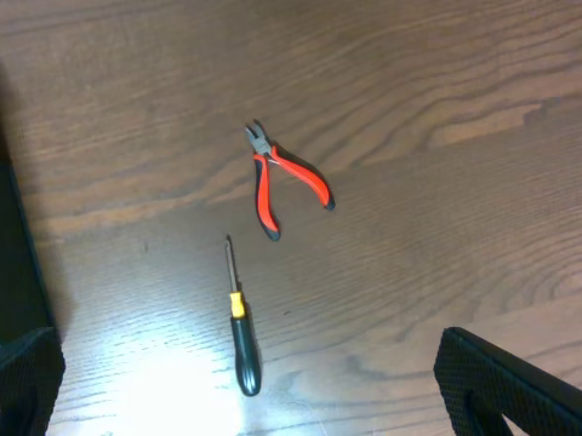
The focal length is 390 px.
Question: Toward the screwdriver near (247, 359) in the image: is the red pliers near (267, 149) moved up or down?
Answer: down

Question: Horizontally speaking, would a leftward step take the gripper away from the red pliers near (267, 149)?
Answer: Yes

